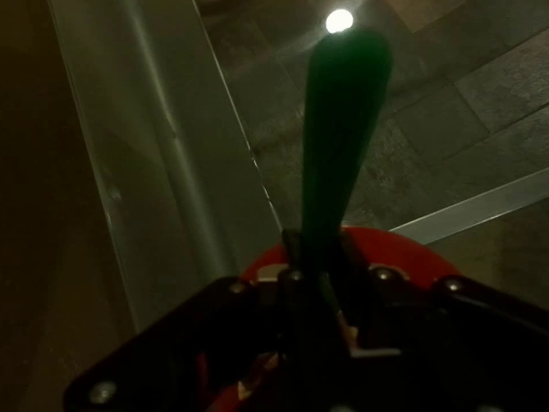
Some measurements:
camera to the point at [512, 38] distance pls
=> Close to 105.3 cm.
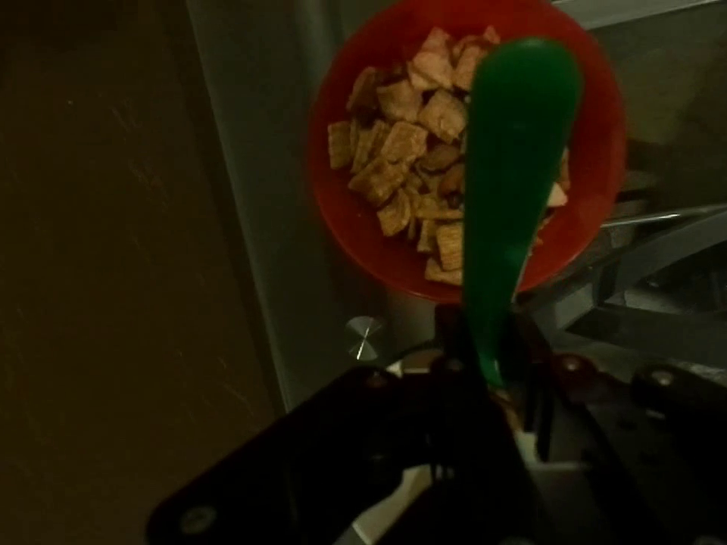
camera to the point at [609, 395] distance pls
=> Close to 11.1 cm.
